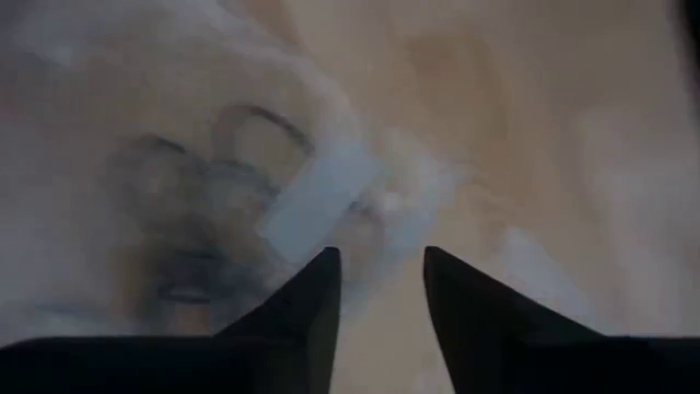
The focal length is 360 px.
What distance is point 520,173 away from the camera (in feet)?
0.60

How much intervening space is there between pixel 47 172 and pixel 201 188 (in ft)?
0.15

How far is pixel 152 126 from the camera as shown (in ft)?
0.40

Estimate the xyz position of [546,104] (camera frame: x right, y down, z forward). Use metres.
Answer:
(0.104, -0.051, 0.189)

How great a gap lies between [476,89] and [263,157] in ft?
0.35

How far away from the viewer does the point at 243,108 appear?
133 millimetres

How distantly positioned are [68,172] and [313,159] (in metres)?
0.08

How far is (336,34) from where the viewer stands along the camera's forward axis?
146 millimetres

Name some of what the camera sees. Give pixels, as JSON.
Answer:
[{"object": "clear plastic bag", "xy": [317, 203]}]

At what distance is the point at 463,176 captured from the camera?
0.561 feet

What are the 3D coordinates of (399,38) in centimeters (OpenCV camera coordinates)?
(2.1, -7.1, 15.6)

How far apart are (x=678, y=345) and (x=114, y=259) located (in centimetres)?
14.2

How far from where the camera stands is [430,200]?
0.17 m

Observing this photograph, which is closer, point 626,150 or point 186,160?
point 186,160

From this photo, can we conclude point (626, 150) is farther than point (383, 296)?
Yes

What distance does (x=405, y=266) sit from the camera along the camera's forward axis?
0.528 ft

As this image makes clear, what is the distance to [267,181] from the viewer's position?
0.14 meters
